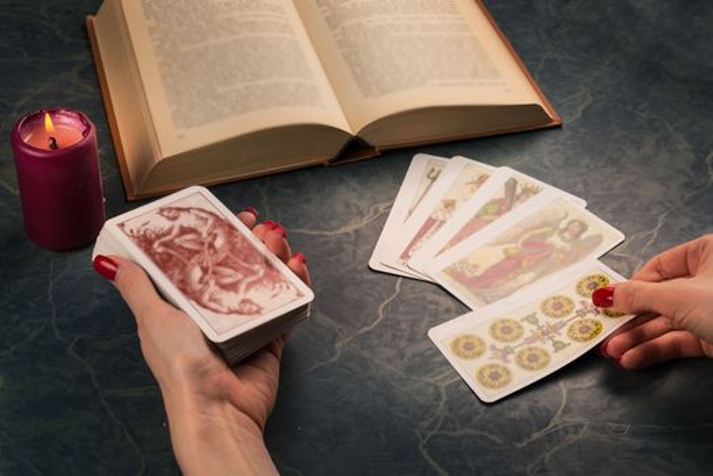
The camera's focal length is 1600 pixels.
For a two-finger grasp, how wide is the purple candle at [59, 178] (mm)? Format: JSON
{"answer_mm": 47}

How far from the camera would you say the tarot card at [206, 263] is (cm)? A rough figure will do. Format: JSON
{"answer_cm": 88}

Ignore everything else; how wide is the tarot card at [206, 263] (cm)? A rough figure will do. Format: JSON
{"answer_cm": 6}

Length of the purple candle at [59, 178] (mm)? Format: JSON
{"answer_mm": 82}

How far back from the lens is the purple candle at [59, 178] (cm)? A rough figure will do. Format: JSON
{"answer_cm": 92}

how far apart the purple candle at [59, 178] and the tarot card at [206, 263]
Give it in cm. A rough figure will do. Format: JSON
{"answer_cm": 11}

